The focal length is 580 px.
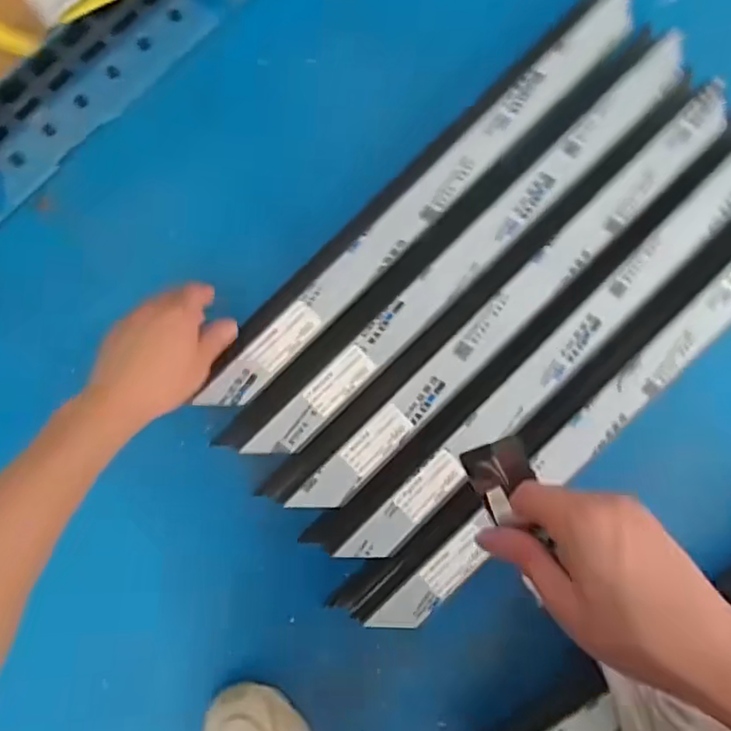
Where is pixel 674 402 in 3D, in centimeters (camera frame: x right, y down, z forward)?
(36.5, 4.1, 71.3)

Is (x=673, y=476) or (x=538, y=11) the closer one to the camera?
(x=673, y=476)

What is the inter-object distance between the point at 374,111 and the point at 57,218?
0.65 m

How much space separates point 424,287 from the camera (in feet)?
1.85

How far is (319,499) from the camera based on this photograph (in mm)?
551

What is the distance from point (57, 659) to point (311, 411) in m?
0.30

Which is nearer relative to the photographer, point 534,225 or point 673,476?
point 534,225

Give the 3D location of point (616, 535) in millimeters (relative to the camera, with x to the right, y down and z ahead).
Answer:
(127, 85, 307)

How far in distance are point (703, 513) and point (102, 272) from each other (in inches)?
29.06

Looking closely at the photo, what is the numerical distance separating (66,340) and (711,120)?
71.5 centimetres

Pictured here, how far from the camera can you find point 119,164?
0.61m

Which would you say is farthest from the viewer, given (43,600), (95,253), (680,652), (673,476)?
(673,476)

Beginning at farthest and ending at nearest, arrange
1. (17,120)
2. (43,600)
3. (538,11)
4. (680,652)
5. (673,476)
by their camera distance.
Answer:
(538,11), (673,476), (17,120), (43,600), (680,652)

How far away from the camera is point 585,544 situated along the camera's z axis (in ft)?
1.00

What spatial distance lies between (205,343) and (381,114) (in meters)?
0.74

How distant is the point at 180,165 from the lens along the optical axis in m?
0.65

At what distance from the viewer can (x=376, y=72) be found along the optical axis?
3.318 feet

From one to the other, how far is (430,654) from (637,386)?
1.091 ft

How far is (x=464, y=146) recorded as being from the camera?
22.60 inches

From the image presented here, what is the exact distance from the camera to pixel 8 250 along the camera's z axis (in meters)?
0.57

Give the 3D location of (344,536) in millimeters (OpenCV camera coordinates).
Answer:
(-20, 158, 553)

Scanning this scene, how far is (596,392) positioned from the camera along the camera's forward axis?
577 millimetres

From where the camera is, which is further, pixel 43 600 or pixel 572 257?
pixel 572 257
